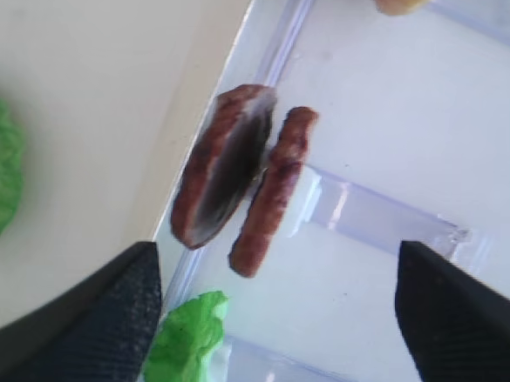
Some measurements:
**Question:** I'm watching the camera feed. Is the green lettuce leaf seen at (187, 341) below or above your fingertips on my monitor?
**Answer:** below

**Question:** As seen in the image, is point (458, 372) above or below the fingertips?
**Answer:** below

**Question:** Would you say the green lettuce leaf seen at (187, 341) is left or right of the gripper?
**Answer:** left

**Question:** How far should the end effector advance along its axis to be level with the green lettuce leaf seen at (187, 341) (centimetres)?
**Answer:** around 10.6cm

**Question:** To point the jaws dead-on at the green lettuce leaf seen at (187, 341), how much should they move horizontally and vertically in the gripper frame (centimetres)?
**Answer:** left by 5.7cm; down by 12.2cm

